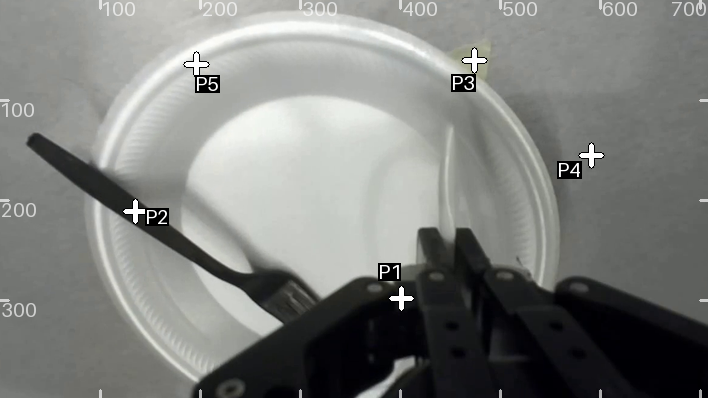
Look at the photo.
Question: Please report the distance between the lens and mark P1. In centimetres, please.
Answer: Approx. 13 cm

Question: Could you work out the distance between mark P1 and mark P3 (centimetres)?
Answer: Approx. 12 cm

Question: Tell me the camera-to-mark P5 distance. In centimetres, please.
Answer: Approx. 18 cm

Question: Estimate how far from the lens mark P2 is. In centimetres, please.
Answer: Approx. 21 cm

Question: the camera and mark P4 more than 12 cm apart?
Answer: Yes

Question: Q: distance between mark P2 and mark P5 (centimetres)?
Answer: Approx. 8 cm

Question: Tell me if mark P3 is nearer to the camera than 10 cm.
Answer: No

